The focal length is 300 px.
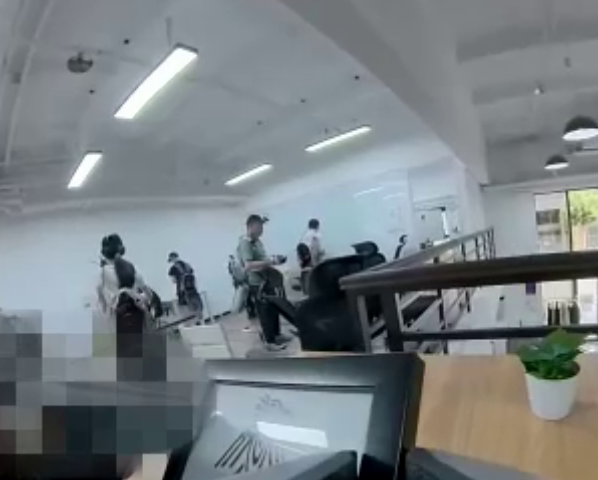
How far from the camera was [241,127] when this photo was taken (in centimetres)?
564.6

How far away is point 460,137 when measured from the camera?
3.35 metres

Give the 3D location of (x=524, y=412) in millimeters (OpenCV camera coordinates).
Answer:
(421, 324, 405)

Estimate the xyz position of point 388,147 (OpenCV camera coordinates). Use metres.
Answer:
(1.634, -1.827, 5.701)

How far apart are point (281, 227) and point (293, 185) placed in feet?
3.06

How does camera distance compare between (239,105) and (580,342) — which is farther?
(239,105)

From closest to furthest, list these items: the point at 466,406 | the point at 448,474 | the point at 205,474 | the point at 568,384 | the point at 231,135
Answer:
1. the point at 448,474
2. the point at 205,474
3. the point at 568,384
4. the point at 466,406
5. the point at 231,135

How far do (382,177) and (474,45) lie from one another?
9.131 feet

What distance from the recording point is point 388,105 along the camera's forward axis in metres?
5.20

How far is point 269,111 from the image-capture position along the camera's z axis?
523.0 cm

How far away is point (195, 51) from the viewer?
2.39 metres

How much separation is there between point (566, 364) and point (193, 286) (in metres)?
6.39

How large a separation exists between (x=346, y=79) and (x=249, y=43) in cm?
161.8

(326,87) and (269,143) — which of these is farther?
(269,143)

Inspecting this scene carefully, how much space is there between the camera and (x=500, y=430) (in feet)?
1.26

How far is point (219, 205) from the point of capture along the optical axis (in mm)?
7125

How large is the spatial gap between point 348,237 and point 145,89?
4.09 m

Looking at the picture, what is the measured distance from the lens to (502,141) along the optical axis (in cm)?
581.2

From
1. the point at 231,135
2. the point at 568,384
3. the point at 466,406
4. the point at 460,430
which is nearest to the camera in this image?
the point at 568,384

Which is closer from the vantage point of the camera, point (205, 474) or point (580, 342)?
point (205, 474)

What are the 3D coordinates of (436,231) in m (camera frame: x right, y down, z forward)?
(2.516, -0.221, 5.281)

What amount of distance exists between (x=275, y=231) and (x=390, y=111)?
323.9 cm

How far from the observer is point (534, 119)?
4.90 m
